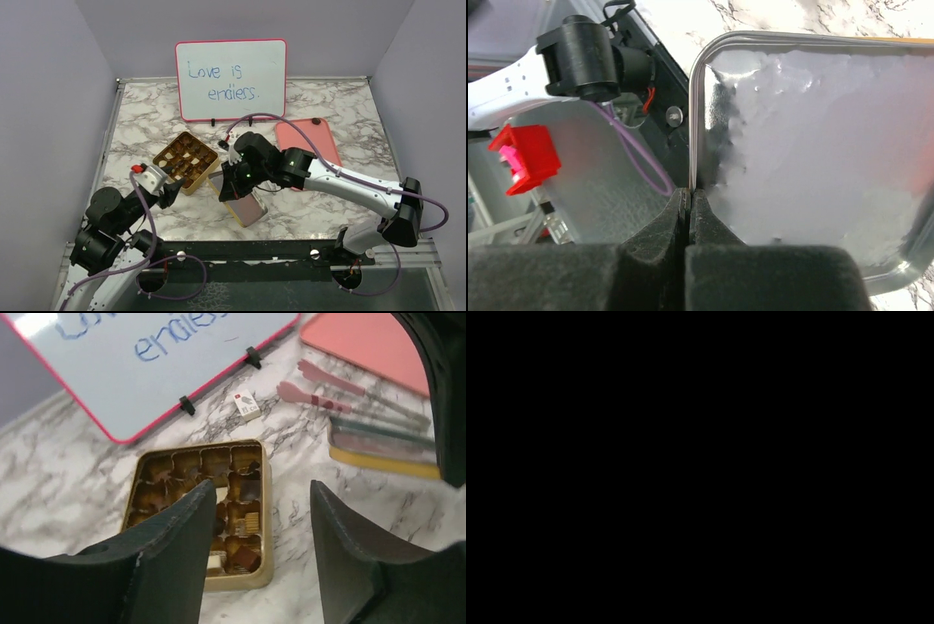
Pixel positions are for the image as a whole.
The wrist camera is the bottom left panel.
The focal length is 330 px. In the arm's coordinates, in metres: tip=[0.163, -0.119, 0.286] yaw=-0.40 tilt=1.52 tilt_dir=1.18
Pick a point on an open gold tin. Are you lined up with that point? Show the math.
Open gold tin: pixel (267, 521)
Where the gripper would land if it went straight down: (309, 609)
Offset right in the picture ≈ -0.042 m
Offset up in the picture ≈ 0.089 m
Picture right, in the arm's axes = (cos(yaw), sin(yaw)) = (cos(-0.40), sin(-0.40)) = (0.921, -0.389)
Picture up, in the arm's axes = (-sin(yaw), cos(yaw)) = (0.389, 0.921)
Move = offset right × picture right + offset up × picture up = -0.042 × (0.921, -0.389) + 0.089 × (0.389, 0.921) = (-0.004, 0.098) m
Target = tip + move = (0.163, -0.119) + (-0.004, 0.098) = (0.159, -0.021) m
Distance to move = √((-0.004)² + 0.098²) = 0.098 m
Lined up (within 0.02 m)? 0.098 ≥ 0.02, so no
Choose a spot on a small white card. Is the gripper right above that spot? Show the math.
Small white card: pixel (246, 405)
Where the gripper would land if it went straight down: (309, 609)
Offset right in the picture ≈ -0.083 m
Offset up in the picture ≈ 0.305 m
Picture right, in the arm's axes = (cos(yaw), sin(yaw)) = (cos(-0.40), sin(-0.40)) = (0.921, -0.389)
Picture up, in the arm's axes = (-sin(yaw), cos(yaw)) = (0.389, 0.921)
Move = offset right × picture right + offset up × picture up = -0.083 × (0.921, -0.389) + 0.305 × (0.389, 0.921) = (0.042, 0.313) m
Target = tip + move = (0.163, -0.119) + (0.042, 0.313) = (0.205, 0.194) m
Distance to move = √(0.042² + 0.313²) = 0.316 m
Lined up (within 0.02 m)? 0.316 ≥ 0.02, so no
